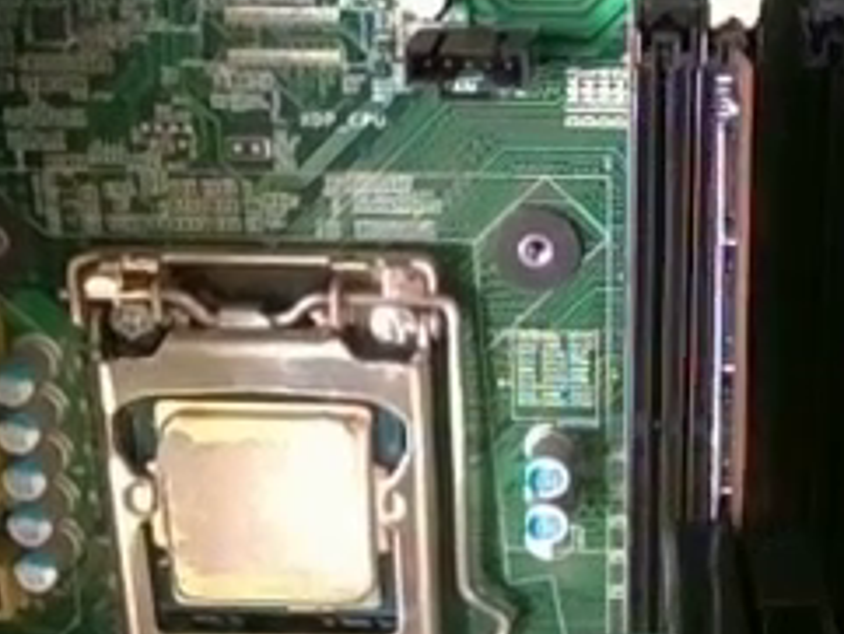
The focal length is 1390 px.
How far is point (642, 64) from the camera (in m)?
0.17
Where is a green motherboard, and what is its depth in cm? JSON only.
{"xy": [106, 299], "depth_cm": 18.9}
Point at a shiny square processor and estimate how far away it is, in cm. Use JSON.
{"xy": [267, 520], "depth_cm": 19.6}
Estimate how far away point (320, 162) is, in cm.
18.6
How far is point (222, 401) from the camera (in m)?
0.19
